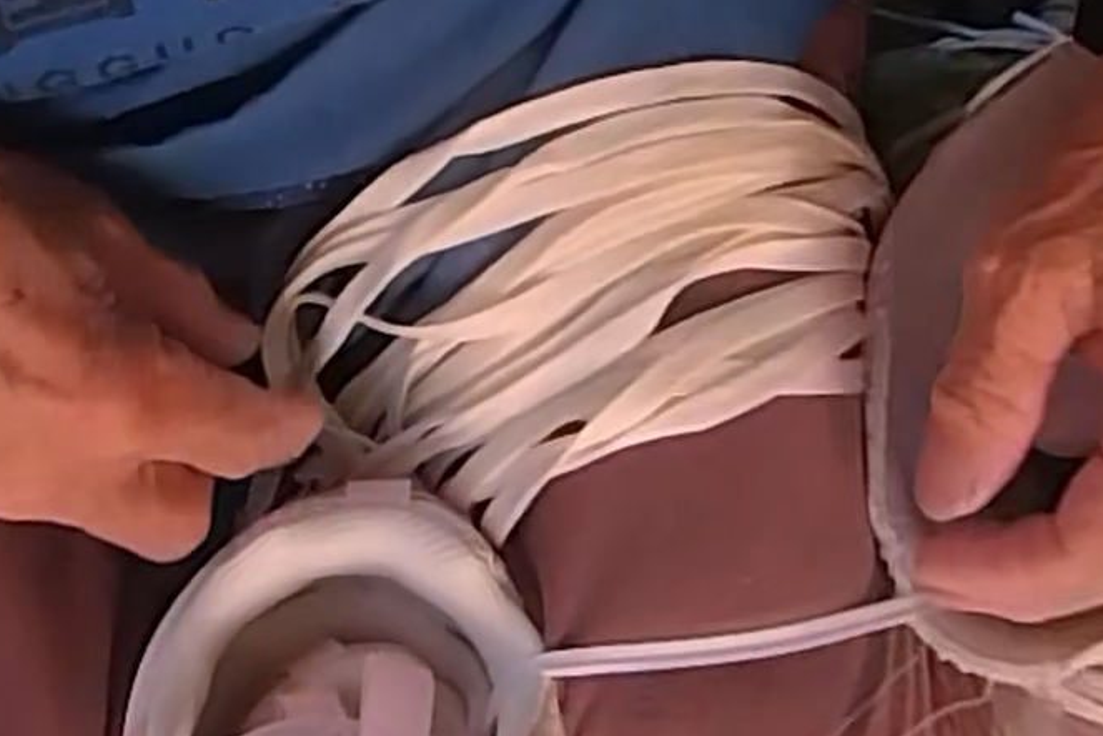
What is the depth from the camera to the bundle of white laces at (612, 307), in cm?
32.1
